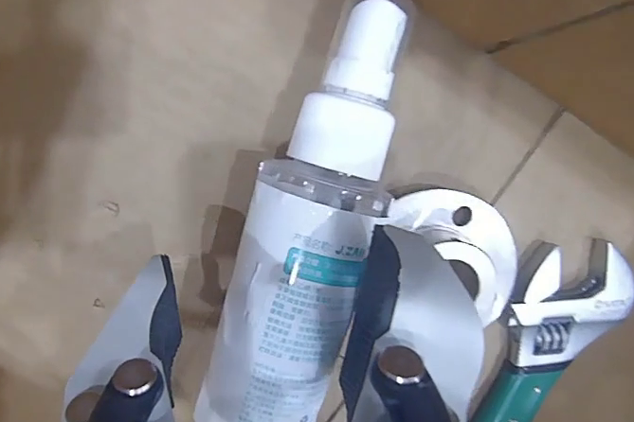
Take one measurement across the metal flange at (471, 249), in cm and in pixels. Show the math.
Physical span ≈ 4.9 cm
Endpoints: (408, 187), (512, 290)
Apparent span = √((512 − 408)² + (290 − 187)²) = 146 px
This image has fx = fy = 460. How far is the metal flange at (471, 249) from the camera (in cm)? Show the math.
Distance = focal length × physical span / apparent span = 460 × 4.9 / 146 = 15.4 cm
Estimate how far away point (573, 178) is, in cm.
14.8
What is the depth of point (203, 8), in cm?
13.2
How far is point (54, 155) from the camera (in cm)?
14.3
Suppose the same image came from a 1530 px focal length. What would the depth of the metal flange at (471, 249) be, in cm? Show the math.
Distance = focal length × physical span / apparent span = 1530 × 4.9 / 146 = 51.3 cm
